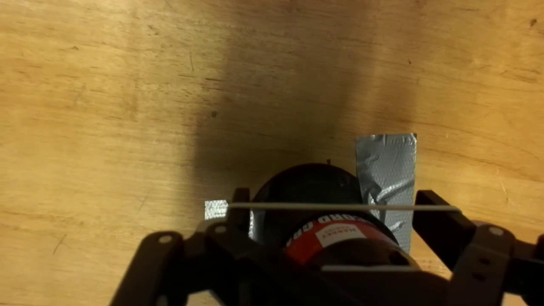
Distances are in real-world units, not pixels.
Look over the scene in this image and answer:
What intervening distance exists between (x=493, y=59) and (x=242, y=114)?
0.192 metres

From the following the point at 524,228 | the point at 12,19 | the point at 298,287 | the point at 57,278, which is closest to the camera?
the point at 298,287

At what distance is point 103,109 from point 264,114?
0.111m

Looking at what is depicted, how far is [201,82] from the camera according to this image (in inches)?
8.62

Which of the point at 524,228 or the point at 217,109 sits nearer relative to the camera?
the point at 217,109

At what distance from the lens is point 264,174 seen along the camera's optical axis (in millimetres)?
235

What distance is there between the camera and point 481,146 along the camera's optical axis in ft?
0.814

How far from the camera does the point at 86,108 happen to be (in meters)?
0.214

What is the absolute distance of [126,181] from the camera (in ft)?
0.737

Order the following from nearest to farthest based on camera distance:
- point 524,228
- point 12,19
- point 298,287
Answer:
point 298,287, point 12,19, point 524,228

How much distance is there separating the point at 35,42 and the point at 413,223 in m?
0.258

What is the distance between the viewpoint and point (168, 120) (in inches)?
8.71

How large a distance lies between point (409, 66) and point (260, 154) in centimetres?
12.8

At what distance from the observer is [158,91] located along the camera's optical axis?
217 millimetres

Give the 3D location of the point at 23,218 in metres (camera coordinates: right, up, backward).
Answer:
(-0.177, -0.046, -0.221)

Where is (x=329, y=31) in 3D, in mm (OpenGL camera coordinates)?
(39, 87, -220)

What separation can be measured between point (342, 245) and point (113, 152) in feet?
0.558

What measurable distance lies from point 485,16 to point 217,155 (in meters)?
0.220

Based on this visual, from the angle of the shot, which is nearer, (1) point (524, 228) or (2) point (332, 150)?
(2) point (332, 150)

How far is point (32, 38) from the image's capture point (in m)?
0.205

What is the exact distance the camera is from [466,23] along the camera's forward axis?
0.227m

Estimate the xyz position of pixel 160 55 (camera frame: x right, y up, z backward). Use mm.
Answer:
(-78, 68, -214)
